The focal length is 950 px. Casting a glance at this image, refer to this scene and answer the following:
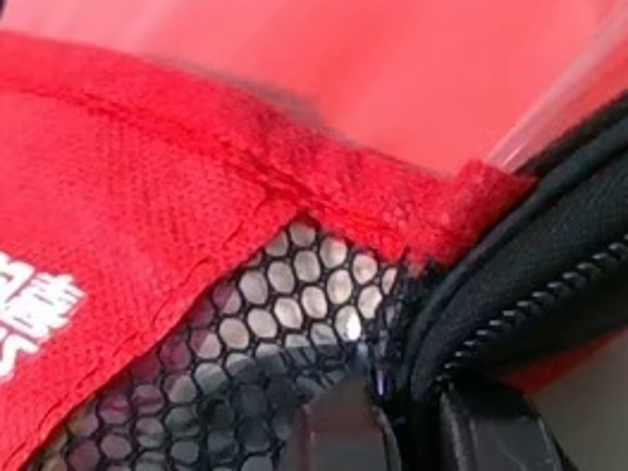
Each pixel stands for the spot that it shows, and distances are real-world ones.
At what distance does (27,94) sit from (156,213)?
4.0cm

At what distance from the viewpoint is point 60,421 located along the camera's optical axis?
108mm

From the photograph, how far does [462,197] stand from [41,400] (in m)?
0.056

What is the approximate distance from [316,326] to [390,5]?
0.137ft

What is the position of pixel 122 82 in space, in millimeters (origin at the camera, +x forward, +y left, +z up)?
(129, 26, 20)

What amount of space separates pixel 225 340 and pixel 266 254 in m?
0.011

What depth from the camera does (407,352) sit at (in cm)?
8.7

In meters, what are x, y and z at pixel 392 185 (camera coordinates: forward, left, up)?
(0.101, -0.008, 0.005)

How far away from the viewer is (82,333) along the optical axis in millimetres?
112

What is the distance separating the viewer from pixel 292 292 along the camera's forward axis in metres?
0.104

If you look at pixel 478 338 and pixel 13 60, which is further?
pixel 13 60

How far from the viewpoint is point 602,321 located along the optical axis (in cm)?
8.5

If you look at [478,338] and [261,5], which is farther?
[261,5]

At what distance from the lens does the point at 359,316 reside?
0.098 m

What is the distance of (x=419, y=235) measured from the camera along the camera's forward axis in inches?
3.71

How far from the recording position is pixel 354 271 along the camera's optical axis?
101 mm

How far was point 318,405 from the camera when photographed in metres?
0.087

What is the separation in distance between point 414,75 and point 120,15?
0.173 feet

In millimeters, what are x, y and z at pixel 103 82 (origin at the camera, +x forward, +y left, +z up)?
(131, 29, 21)

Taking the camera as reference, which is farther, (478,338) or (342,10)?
(342,10)

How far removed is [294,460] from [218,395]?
0.027 metres
